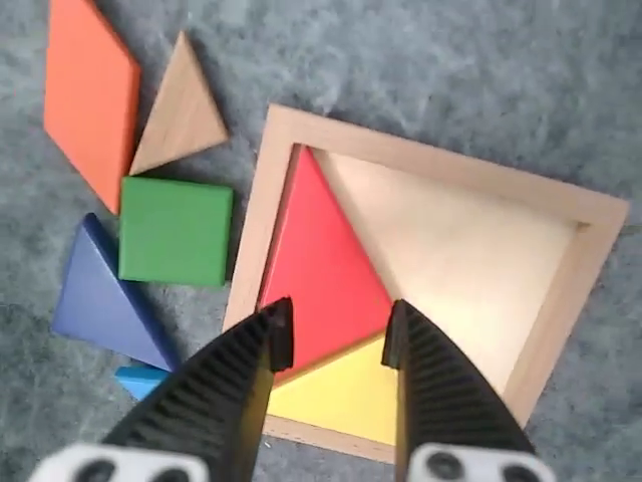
1. What would you say the width of the green square near (x=173, y=229) is (cm)? Number only.
3.7
2. Of the two, the square wooden tray near (x=441, y=166) and the yellow triangle near (x=336, y=393), which one is farther back?
yellow triangle
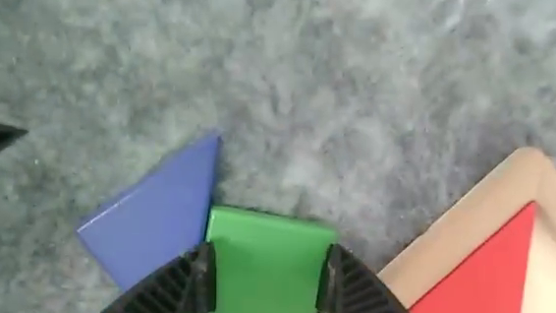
3. What would you say the width of the violet-blue triangle near (x=158, y=218) is (cm)? Number only.
2.3
